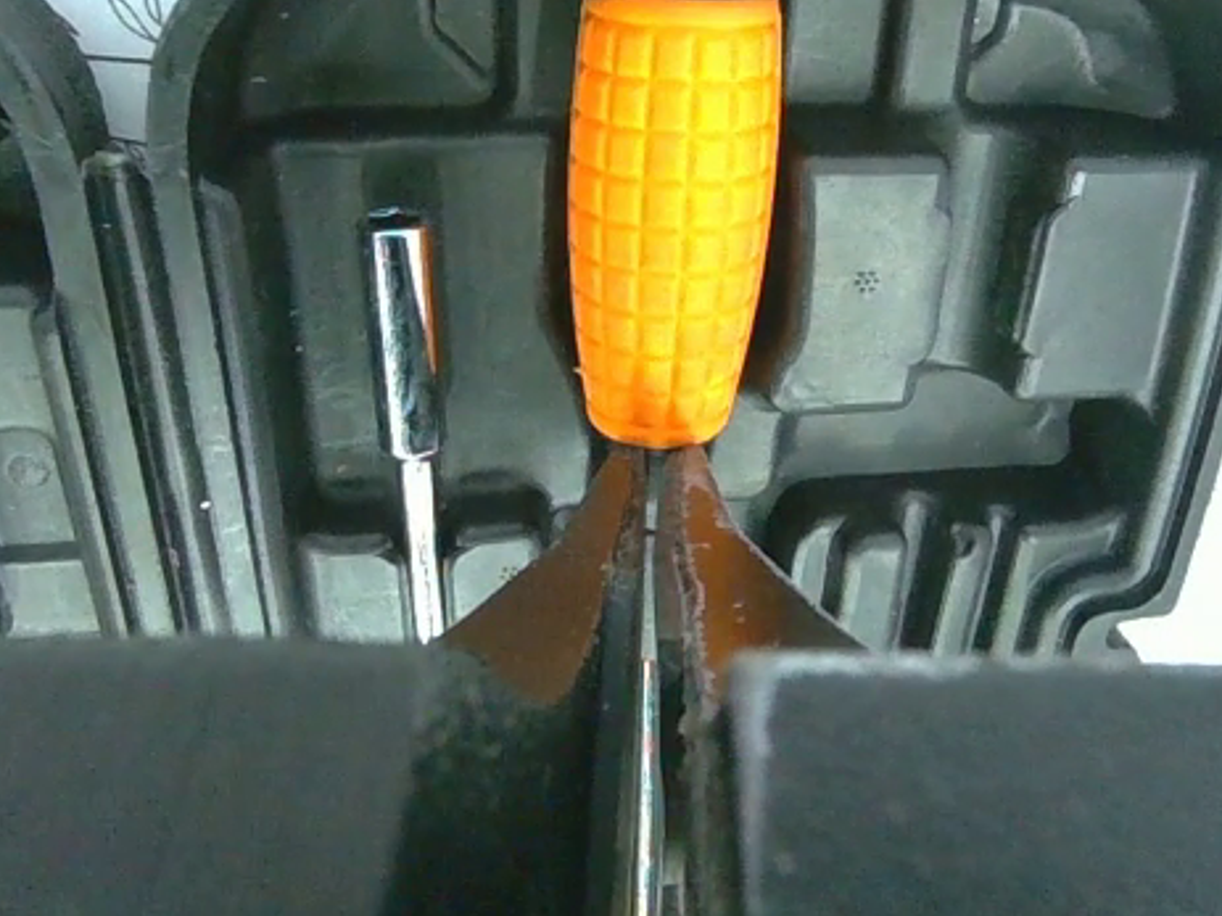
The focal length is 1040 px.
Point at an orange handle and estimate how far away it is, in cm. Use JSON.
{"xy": [676, 80], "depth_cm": 12.4}
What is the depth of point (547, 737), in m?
0.044
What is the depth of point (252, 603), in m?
0.146
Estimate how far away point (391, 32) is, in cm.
13.2
